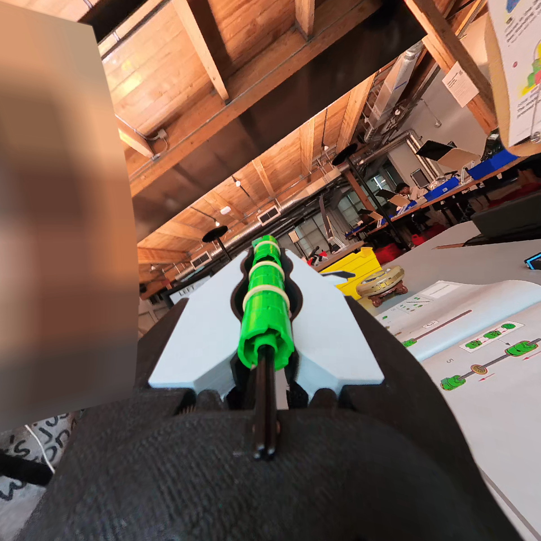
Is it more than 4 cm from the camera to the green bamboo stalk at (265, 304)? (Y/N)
Y
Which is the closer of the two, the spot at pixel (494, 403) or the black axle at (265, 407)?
It's the black axle at (265, 407).
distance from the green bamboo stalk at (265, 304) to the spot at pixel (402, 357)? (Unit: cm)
Straight line: 4.6 cm.
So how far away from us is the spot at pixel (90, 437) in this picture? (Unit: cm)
That's 5.2 cm.
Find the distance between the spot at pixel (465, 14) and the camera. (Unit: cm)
I'd say 397.6 cm.
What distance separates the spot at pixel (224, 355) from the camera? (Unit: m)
Around 0.071 m.
